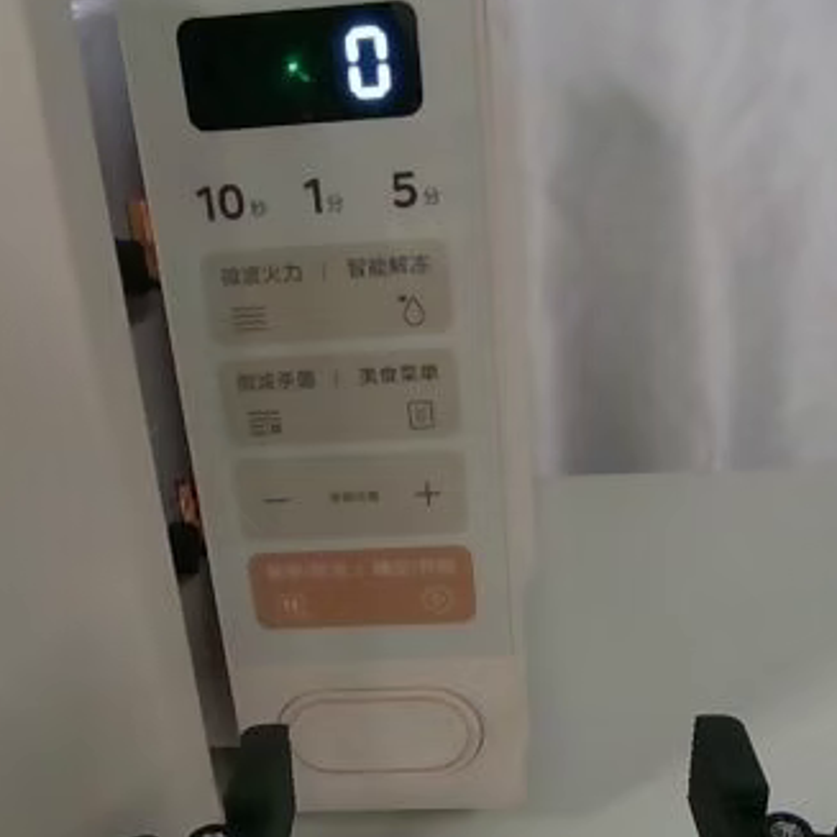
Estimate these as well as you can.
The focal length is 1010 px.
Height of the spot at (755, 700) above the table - 0.0 centimeters.
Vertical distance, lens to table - 22.8 centimeters.
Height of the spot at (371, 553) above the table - 9.9 centimeters.
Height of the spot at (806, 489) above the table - 0.0 centimeters.
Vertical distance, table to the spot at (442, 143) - 20.1 centimeters.
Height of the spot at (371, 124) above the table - 20.6 centimeters.
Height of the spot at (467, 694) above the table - 5.4 centimeters.
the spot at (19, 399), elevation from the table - 16.8 centimeters.
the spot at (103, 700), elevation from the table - 10.5 centimeters.
